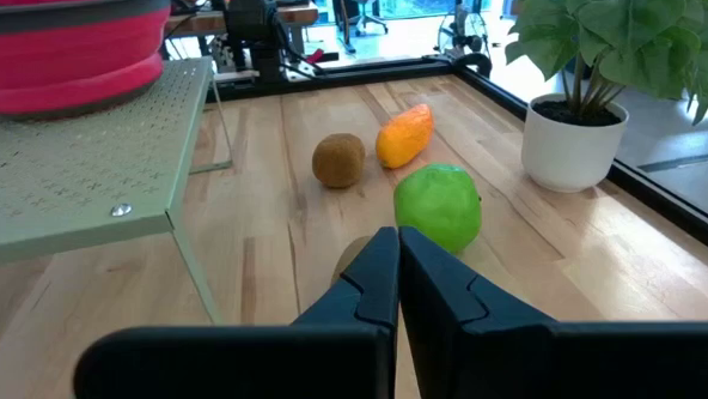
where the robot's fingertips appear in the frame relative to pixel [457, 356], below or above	above
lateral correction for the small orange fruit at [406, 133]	right
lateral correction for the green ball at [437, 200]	right
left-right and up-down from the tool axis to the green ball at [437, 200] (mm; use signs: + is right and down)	[45, 68]
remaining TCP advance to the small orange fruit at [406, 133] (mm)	361
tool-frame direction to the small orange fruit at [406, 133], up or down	down
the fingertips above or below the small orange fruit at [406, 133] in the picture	below
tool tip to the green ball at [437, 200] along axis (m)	0.189
